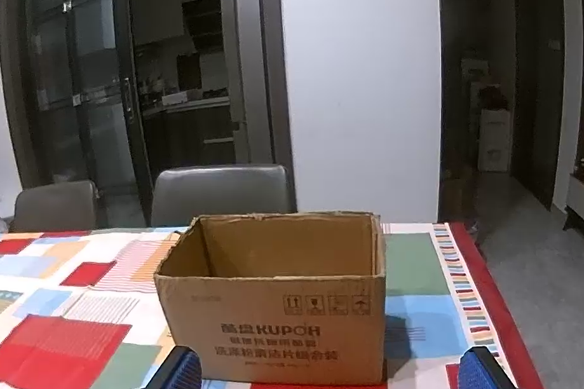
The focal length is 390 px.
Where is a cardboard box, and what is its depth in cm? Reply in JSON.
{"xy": [279, 297], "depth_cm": 36.2}
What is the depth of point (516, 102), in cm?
302.3
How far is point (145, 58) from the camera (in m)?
3.439
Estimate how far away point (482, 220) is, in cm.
250.8
